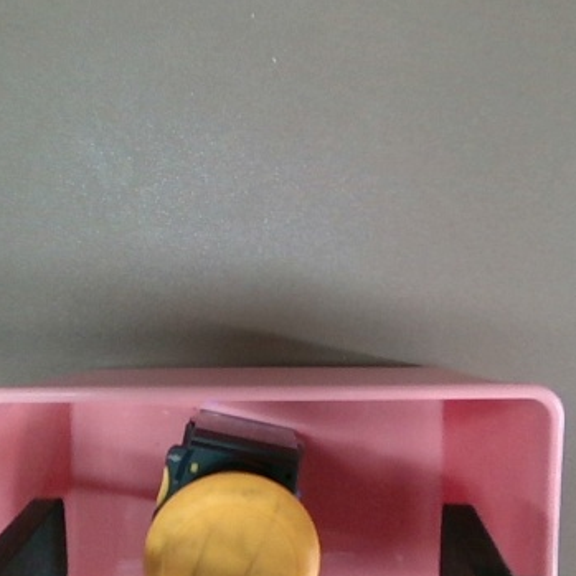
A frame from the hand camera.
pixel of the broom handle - broom handle not visible
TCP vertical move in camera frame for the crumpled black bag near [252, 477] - can't see any crumpled black bag
pixel of the pink bin - [250, 385]
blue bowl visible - false
